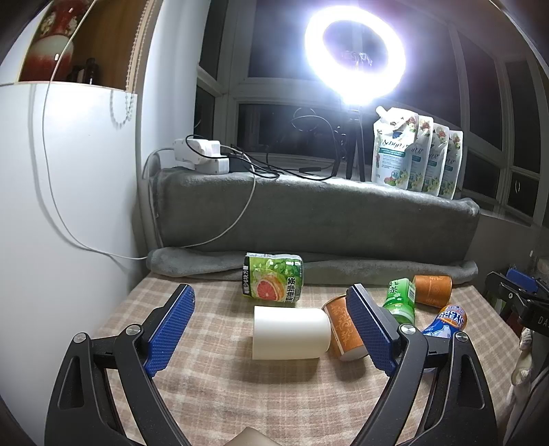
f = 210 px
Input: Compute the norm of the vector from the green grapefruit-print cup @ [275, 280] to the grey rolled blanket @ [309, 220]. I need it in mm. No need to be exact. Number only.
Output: 148
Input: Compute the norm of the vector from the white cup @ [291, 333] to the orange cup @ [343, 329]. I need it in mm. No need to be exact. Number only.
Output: 76
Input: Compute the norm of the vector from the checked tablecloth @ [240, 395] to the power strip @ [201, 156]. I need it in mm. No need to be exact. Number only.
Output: 402
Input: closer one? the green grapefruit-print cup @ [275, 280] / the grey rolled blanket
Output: green grapefruit-print cup
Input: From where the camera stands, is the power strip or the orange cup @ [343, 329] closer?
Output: orange cup
